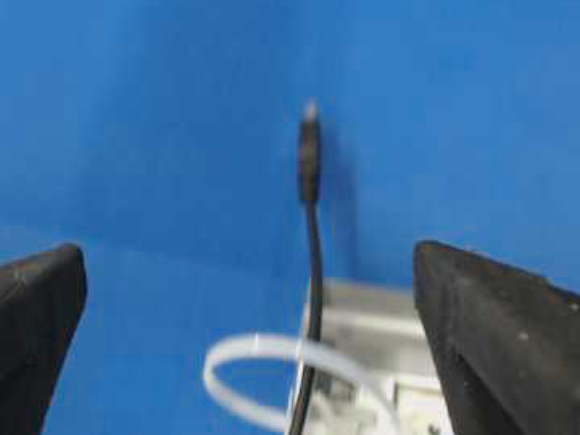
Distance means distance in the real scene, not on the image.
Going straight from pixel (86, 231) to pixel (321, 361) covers 132 mm.
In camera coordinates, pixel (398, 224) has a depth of 365 mm.
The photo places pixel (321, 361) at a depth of 251 mm.
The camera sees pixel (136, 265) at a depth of 348 mm.
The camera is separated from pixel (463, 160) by 381 mm.
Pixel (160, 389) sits 326 mm from the camera.
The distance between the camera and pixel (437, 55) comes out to 407 mm.
